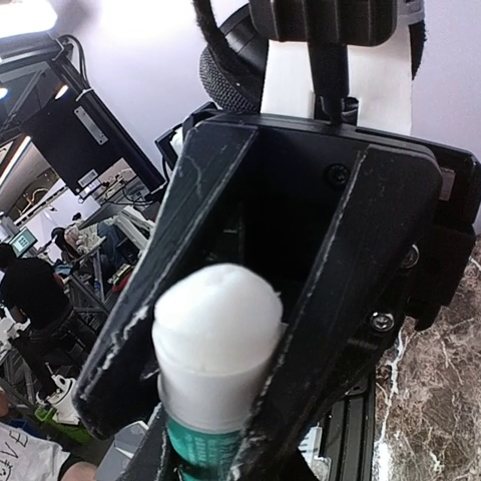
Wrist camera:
My hand camera: how far up or down to the glue stick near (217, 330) from my aim? (in millimetres)

54mm up

